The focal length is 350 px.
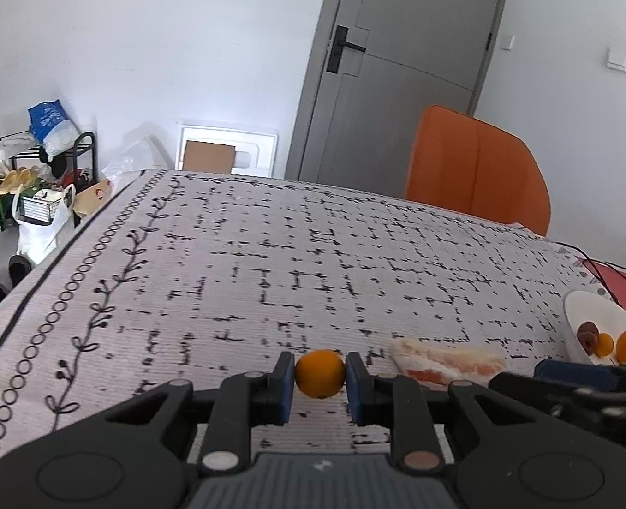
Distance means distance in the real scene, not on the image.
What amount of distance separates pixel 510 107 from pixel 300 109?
3.204 ft

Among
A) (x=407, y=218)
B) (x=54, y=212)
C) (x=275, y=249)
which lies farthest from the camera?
(x=54, y=212)

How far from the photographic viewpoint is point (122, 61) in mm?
1251

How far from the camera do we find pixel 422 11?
126.9 cm

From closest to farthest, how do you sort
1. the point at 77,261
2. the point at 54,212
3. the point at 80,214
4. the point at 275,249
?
the point at 77,261 < the point at 275,249 < the point at 54,212 < the point at 80,214

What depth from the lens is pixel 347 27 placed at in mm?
1303

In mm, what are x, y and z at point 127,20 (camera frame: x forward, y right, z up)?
(1149, -865, 1108)

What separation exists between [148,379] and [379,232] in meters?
0.272

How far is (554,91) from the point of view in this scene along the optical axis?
993 mm

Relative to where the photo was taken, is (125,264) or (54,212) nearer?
(125,264)

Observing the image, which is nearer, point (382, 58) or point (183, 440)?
point (183, 440)

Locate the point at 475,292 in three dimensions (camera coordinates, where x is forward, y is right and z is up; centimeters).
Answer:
(29.1, 15.0, -3.4)

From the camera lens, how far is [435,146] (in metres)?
0.660

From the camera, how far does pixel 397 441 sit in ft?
0.208

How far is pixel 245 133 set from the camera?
1520 millimetres

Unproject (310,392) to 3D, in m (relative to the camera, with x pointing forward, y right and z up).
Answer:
(0.124, -0.001, -0.053)

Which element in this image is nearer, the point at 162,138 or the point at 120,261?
the point at 120,261

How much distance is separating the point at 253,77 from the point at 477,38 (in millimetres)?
1134

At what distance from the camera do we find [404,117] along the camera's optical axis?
1554mm

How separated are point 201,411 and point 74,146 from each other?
1642 mm

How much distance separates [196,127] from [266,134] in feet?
1.111

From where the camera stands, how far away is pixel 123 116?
139.1 centimetres

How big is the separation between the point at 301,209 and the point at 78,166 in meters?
1.584
